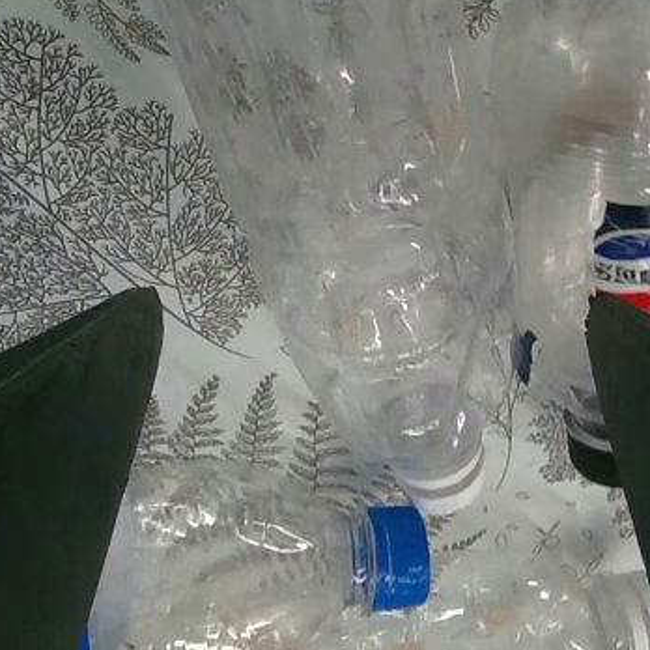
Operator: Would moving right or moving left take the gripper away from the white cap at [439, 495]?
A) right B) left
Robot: B) left
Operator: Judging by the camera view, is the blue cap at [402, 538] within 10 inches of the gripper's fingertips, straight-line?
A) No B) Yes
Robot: B) Yes
